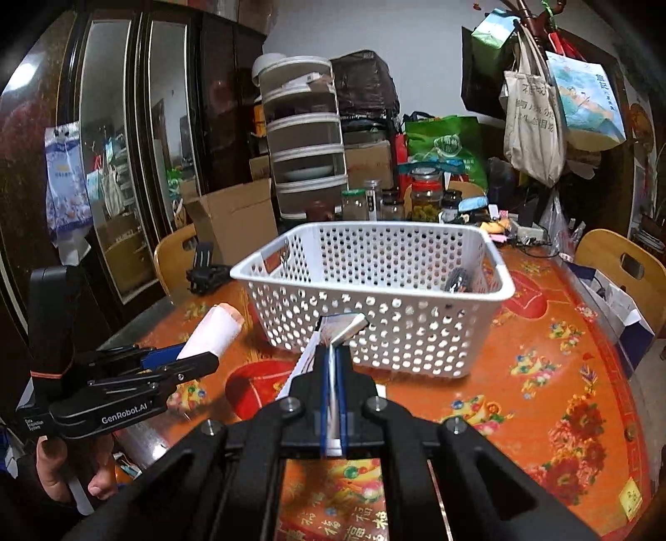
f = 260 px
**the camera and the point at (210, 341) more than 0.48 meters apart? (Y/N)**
N

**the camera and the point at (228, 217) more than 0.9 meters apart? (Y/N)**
N

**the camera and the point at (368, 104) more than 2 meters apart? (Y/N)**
N

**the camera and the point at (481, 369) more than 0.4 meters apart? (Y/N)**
N

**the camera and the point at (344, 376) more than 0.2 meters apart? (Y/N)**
N

